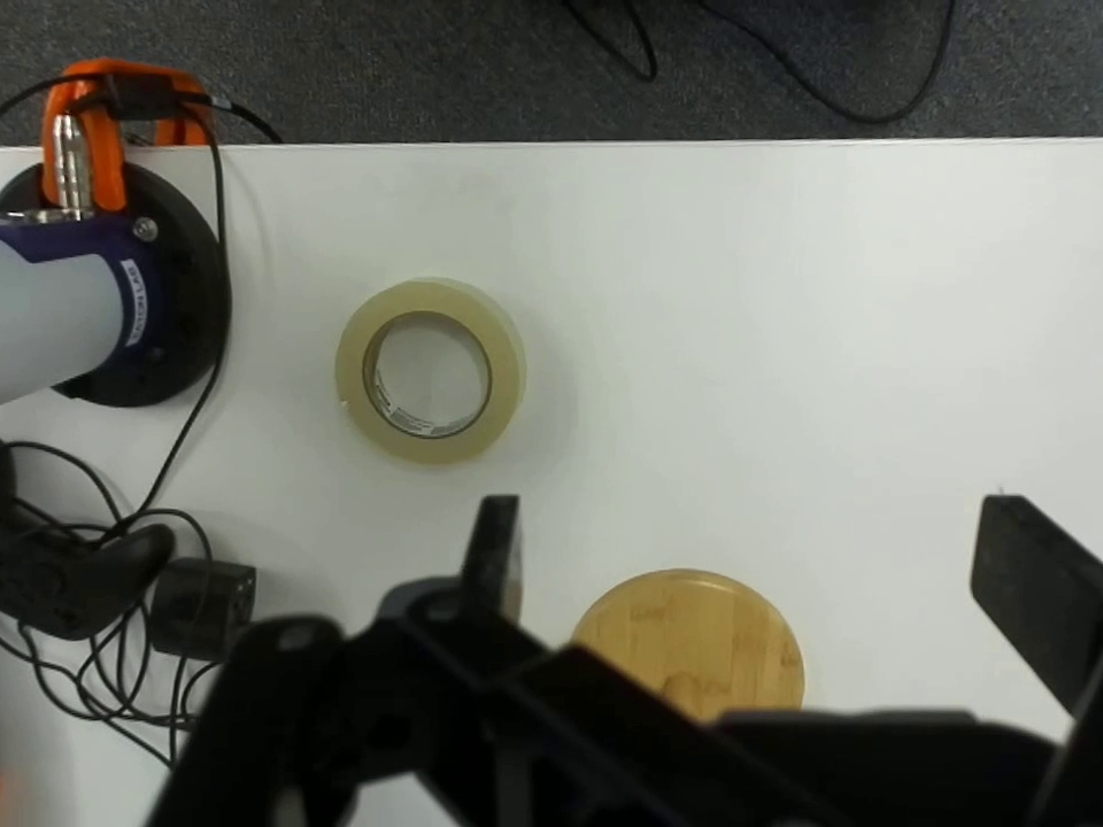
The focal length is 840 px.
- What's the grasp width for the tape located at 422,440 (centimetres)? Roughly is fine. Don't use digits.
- twelve centimetres
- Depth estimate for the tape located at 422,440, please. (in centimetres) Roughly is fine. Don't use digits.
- fifty-three centimetres
